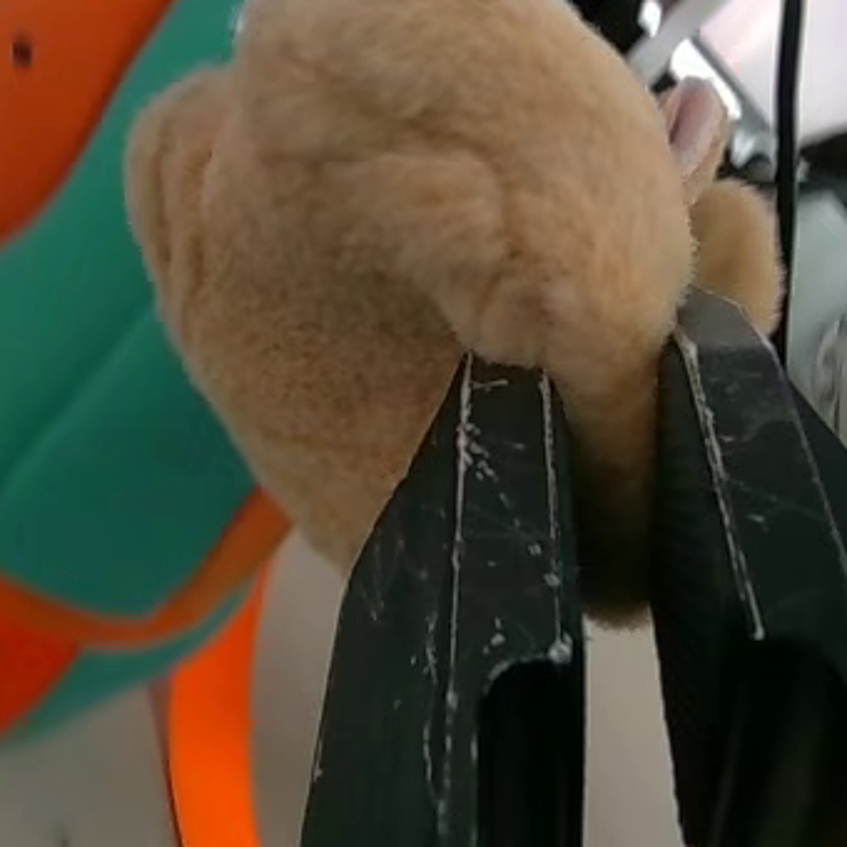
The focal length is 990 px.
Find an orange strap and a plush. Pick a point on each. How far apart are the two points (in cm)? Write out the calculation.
Orange strap: at (193, 723), depth: about 27.7 cm
Plush: at (419, 175), depth: about 8.1 cm
Gap in the image plane: about 15.7 cm
Depth gap = 27.7 - 8.1 = 19.6 cm
Total distance = sqrt(gap in the image plane^2 + depth gap^2) = sqrt(15.7^2 + 19.6^2) = 25.1 cm
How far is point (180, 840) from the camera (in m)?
0.25
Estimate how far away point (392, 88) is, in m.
0.08
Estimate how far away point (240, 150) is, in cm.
9.2
